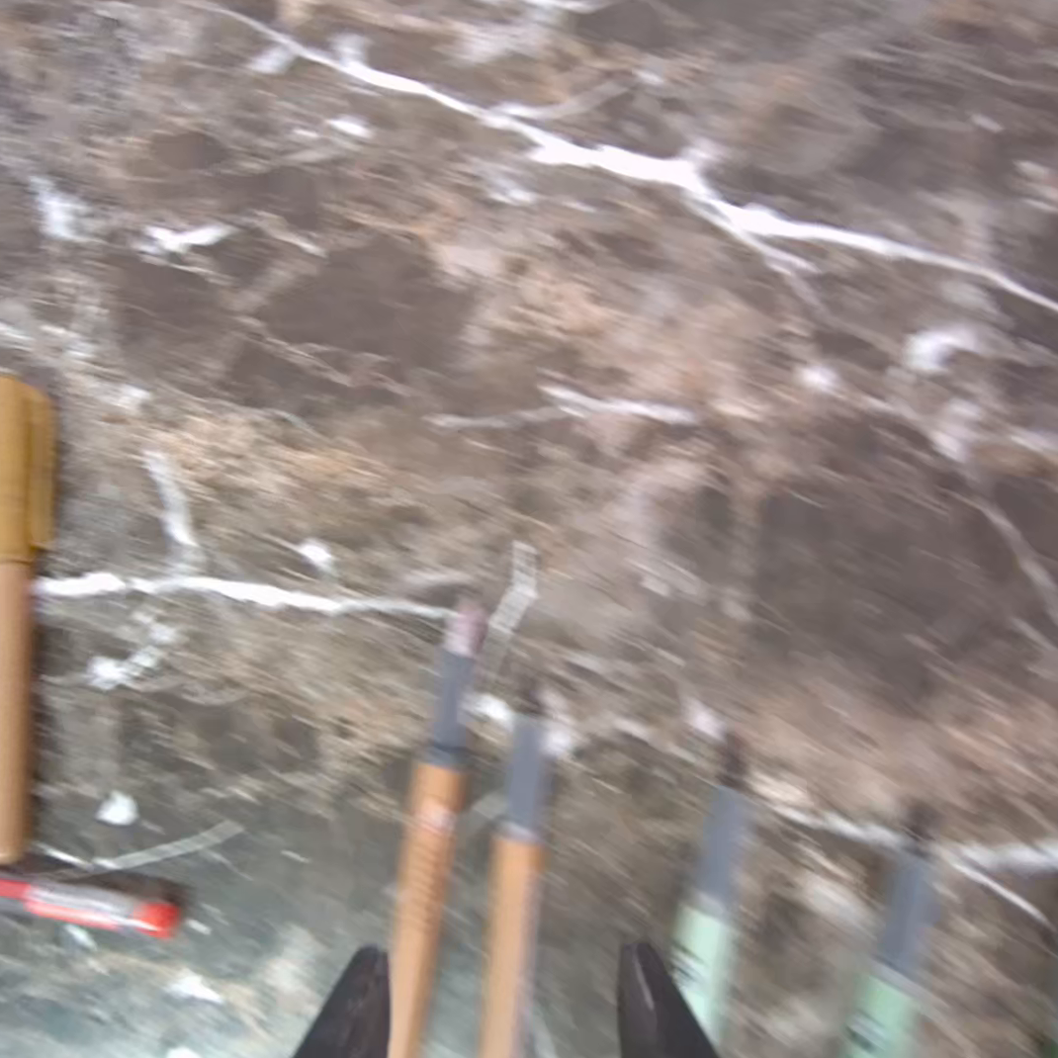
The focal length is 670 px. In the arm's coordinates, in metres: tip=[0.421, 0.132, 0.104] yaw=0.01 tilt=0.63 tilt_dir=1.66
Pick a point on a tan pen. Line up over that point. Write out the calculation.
Tan pen: at (21, 438)
Spot straight below the gripper: (533, 806)
Offset right in the picture: about -0.162 m
Offset up in the picture: about 0.100 m
Picture right, in the arm's axes = (cos(yaw), sin(yaw)) = (cos(0.01), sin(0.01)) = (1.000, 0.010)
Picture up, in the arm's axes = (-sin(yaw), cos(yaw)) = (-0.010, 1.000)
Move = offset right * picture right + offset up * picture up = -0.162 * (1.000, 0.010) + 0.100 * (-0.010, 1.000) = (-0.163, 0.098) m
Target = tip + move = (0.421, 0.132) + (-0.163, 0.098) = (0.258, 0.230) m
Length of the move = sqrt((-0.163)^2 + 0.098^2) = 0.190 m
Lined up to begin with (within 0.02 m)? 0.190 >= 0.02, so no
